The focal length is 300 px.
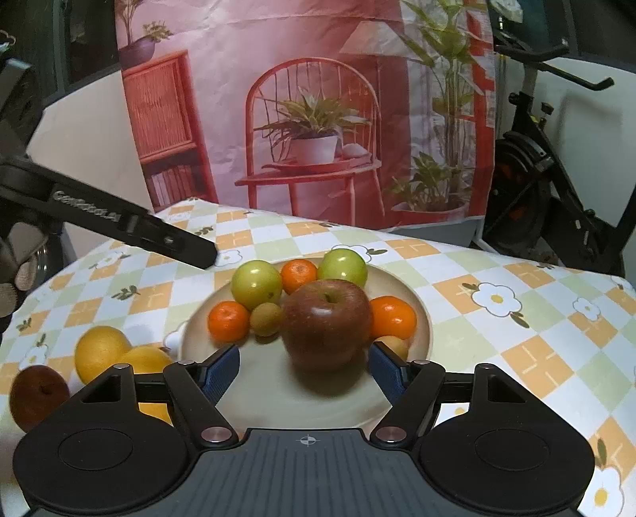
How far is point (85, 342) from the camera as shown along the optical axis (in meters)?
0.191

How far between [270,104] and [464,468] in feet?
2.885

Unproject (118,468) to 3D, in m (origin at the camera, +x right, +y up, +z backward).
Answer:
(-0.035, -0.036, -0.039)

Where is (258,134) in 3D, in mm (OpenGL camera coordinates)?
(-134, 413, -778)

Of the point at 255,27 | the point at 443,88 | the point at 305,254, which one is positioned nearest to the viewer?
the point at 305,254

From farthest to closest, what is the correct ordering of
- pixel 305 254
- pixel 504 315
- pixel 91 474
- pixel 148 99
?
pixel 148 99, pixel 305 254, pixel 504 315, pixel 91 474

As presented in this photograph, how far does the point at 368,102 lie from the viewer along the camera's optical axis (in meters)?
0.772

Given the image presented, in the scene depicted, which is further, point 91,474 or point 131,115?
point 131,115

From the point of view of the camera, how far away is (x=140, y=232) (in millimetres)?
132

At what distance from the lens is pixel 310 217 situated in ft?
3.117

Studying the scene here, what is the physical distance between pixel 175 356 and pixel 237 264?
155 millimetres

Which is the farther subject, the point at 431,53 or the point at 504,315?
the point at 431,53

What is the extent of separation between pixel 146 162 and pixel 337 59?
63.1 cm

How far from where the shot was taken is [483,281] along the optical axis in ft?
0.928

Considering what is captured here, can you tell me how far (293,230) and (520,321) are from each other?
0.324 meters

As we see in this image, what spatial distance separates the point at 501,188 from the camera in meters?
0.992

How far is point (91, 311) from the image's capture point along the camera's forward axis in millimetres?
312

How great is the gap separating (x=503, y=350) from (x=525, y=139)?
3.507ft

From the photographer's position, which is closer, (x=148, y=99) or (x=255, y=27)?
(x=255, y=27)

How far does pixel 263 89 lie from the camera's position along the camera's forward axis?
0.705m

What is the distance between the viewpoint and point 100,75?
76.4 centimetres

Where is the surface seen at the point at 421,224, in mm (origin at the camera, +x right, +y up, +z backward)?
(437, 200, -1039)

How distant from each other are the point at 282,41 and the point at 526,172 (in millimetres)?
955
